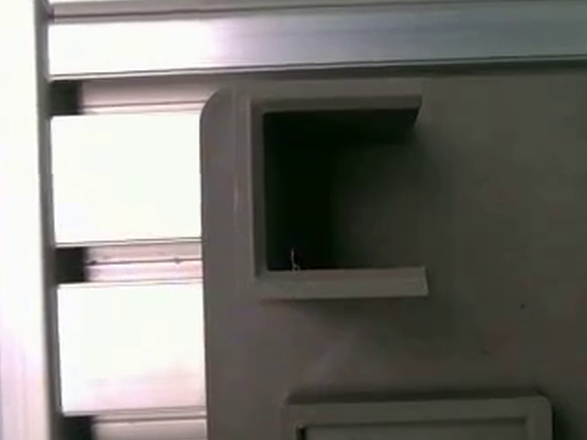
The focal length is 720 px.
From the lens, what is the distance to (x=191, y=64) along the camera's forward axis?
0.177 m

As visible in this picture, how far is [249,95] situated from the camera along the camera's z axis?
0.131 meters

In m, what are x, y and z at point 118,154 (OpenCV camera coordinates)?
(-0.041, -0.015, 0.177)

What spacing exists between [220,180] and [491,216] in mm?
63

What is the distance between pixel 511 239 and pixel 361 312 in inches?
1.51

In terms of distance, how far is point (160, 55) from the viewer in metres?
0.178

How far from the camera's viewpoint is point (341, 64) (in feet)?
0.569

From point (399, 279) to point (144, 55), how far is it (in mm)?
91

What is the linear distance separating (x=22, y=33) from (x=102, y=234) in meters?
0.052

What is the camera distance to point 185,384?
0.173 metres

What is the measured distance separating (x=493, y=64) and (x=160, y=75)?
3.17 inches

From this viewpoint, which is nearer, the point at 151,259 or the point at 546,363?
the point at 546,363

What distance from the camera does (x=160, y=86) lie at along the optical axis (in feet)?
0.588

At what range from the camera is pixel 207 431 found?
16.6cm

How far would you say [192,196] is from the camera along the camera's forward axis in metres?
0.175

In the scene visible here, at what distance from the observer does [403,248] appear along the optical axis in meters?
0.163

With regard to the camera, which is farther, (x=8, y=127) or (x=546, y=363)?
(x=8, y=127)

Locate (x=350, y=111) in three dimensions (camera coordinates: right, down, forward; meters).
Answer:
(0.011, -0.020, 0.133)

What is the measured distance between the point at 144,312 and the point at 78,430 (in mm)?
34

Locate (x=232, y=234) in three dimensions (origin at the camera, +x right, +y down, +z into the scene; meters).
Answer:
(-0.014, 0.003, 0.168)
